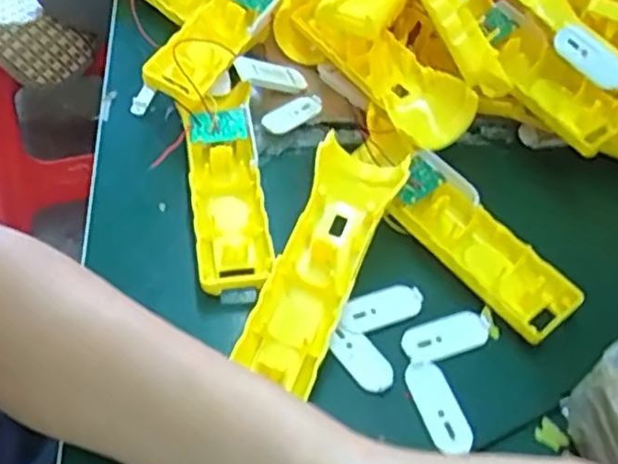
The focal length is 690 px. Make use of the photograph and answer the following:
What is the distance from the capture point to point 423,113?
1.427ft

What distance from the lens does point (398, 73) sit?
47.3cm

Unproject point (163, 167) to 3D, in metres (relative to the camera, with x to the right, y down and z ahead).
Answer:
(-0.095, -0.042, 0.439)

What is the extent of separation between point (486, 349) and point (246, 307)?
13.1 cm

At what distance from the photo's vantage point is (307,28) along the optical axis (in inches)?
20.04

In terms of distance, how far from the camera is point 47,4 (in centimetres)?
99.3

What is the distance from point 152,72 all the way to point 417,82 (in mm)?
175

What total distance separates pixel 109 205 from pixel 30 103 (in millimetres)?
1225

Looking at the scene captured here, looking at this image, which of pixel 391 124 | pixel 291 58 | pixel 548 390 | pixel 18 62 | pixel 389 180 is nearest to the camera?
pixel 548 390

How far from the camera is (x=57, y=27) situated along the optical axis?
101.1 centimetres

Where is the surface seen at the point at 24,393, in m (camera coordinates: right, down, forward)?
(-0.126, 0.071, 0.299)

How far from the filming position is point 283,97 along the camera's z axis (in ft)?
1.586

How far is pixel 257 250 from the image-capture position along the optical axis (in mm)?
394

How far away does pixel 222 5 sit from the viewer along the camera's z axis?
48.7 centimetres

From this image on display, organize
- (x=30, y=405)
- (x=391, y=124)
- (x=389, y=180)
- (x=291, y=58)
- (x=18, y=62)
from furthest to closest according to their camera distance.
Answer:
(x=18, y=62) > (x=291, y=58) > (x=391, y=124) > (x=389, y=180) > (x=30, y=405)

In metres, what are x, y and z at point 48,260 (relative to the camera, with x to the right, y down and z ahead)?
(-0.127, 0.014, 0.329)

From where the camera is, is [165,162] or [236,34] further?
[236,34]

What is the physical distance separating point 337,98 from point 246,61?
73 millimetres

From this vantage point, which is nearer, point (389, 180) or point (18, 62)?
point (389, 180)

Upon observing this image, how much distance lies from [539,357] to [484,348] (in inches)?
1.22

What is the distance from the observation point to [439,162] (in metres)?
0.426

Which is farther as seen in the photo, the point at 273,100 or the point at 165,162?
the point at 273,100

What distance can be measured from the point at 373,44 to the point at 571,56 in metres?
0.127
